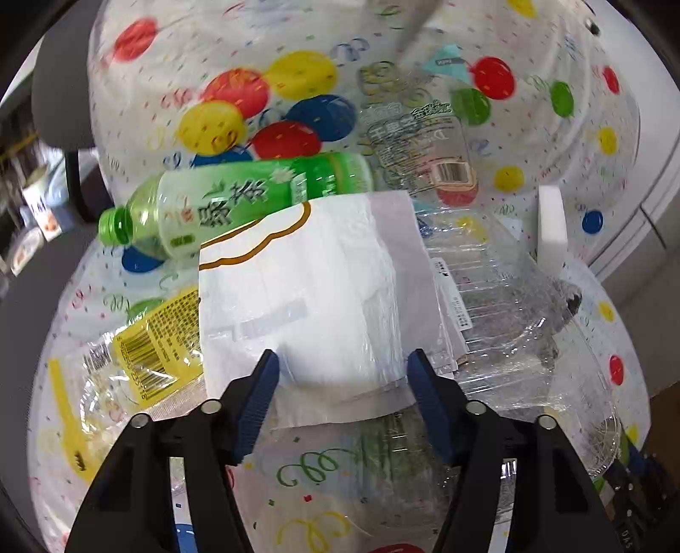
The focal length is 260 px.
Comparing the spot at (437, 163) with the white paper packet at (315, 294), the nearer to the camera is the white paper packet at (315, 294).
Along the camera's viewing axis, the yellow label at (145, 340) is 11.7 centimetres out.
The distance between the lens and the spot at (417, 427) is 11.2 centimetres.
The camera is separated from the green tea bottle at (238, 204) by 14.5 centimetres.
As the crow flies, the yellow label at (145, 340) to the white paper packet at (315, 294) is 10.5 centimetres.
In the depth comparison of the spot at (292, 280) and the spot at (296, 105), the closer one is the spot at (292, 280).
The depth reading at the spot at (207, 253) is 12.6 centimetres.
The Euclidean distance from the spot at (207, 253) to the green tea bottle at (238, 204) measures 3.8 centimetres.
